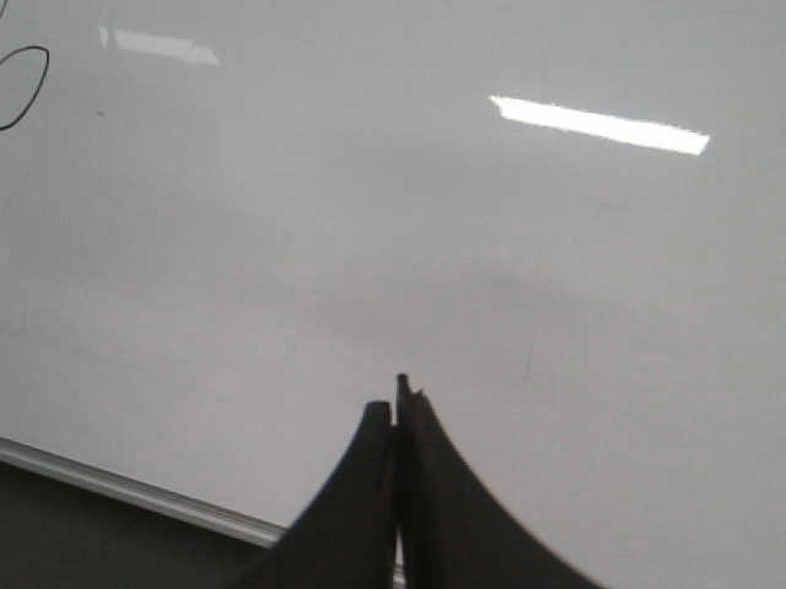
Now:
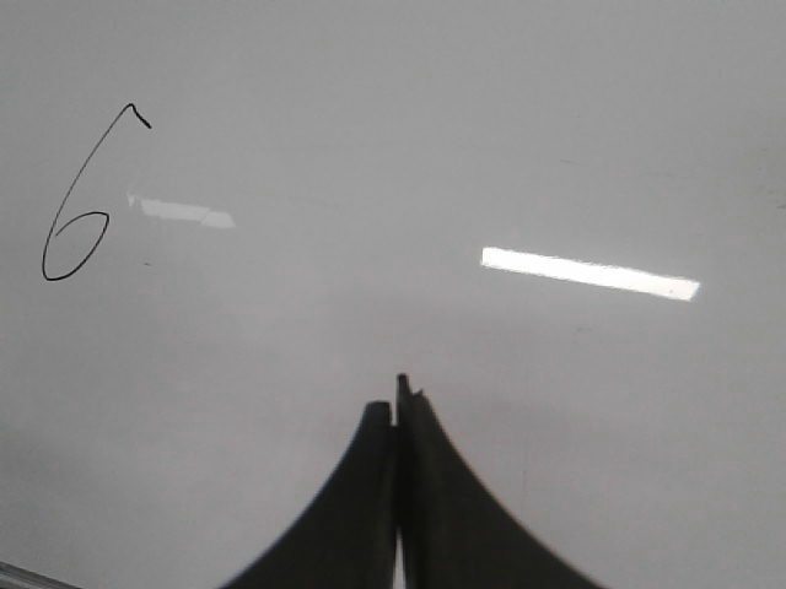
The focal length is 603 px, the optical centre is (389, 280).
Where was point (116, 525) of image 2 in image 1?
[97, 394]
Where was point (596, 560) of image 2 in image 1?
[595, 439]
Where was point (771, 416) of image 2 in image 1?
out of view
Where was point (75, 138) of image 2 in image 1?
out of view
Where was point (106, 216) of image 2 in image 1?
[45, 52]
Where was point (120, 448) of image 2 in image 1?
[94, 317]
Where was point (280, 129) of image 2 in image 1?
out of view
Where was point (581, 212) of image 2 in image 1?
[619, 55]
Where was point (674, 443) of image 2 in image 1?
[695, 326]
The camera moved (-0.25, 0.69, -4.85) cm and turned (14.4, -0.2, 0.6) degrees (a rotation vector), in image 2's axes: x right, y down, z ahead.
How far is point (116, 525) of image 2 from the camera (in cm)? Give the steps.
Match in image 1: (97, 394)
Lens distortion: small
With the camera's turn undone = (97, 394) rotated by (-14.4, 0.2, -0.6) degrees = (77, 566)
Parallax in y = 566 - 525 = 41 px
Pixels from centre = 566 - 280 = 286 px
Depth = (focal length * move down - pixels from centre * move ahead) / parallax = (603 * 0.69 - 286 * (-4.85)) / 41 = (416.07 - (-1387.1)) / 41 = 1803.17 / 41 = 44.0 cm
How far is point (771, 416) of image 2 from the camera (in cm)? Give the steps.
Match in image 1: out of view, so can't triangulate
Depth by eye: about 34.2 cm
